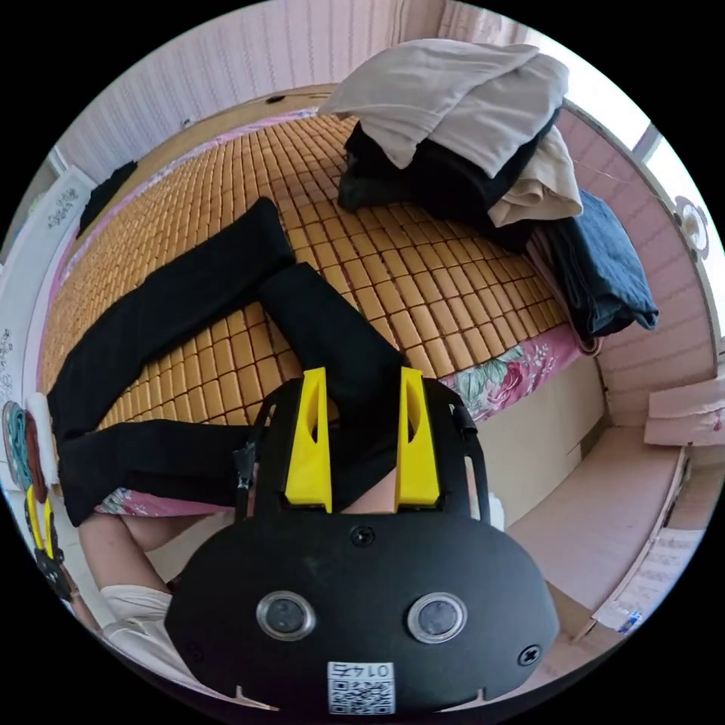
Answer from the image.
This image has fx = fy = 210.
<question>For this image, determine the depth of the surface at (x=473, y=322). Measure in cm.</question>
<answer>28.0</answer>
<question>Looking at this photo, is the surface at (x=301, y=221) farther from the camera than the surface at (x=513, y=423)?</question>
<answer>No</answer>
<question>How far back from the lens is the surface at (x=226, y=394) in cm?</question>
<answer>24.5</answer>
